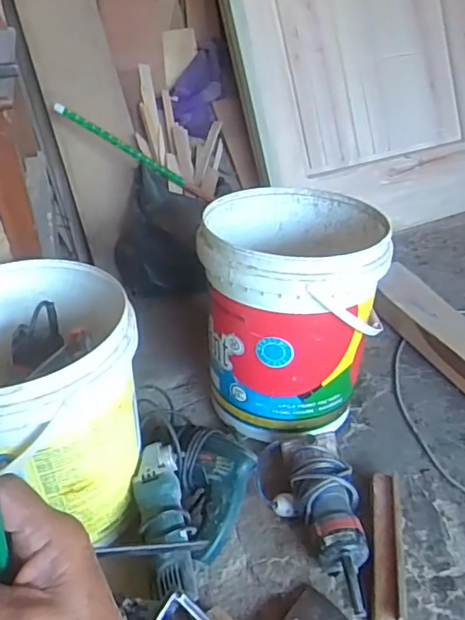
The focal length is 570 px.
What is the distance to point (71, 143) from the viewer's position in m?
1.44

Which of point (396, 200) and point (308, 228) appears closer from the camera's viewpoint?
point (308, 228)

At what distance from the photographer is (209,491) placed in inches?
34.64

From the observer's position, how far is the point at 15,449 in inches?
27.07

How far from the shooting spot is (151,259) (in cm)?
133.8

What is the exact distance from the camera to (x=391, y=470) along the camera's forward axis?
968mm

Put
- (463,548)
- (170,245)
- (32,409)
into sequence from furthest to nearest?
1. (170,245)
2. (463,548)
3. (32,409)

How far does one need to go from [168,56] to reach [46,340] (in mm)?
1063

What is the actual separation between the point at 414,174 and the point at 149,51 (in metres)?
0.81

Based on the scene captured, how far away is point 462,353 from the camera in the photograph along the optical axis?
1106 mm

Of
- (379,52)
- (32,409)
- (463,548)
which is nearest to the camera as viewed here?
(32,409)

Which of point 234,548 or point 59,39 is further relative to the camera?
point 59,39

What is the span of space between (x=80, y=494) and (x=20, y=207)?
446 mm

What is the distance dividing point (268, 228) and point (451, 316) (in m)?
0.43

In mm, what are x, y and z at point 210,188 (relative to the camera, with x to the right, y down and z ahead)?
(-55, -308, 1449)

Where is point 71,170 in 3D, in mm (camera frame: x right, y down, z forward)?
(-411, -356, 1453)

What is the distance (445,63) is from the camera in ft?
5.19

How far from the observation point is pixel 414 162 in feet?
5.27

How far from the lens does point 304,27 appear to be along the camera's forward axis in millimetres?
1463

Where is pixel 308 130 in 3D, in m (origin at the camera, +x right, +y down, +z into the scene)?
(0.197, -0.467, 1.488)

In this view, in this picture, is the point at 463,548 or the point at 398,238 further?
the point at 398,238

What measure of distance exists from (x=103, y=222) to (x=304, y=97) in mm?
611

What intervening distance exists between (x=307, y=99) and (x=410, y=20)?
36.6 cm
